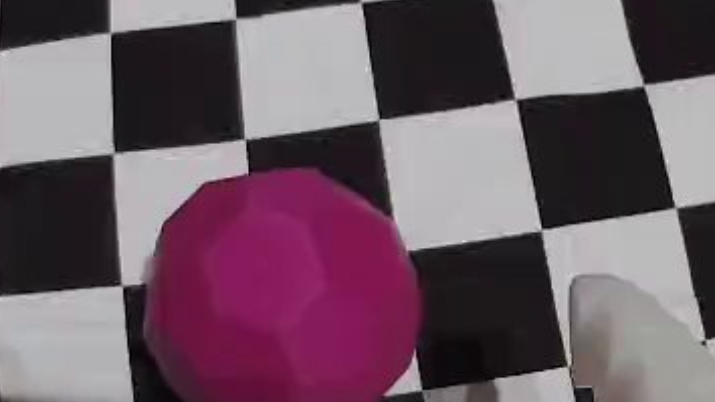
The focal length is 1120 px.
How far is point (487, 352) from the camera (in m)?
0.15
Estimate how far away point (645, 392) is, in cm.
9.7
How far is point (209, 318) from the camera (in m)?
0.12
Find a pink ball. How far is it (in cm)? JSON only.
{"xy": [283, 304], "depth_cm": 11.6}
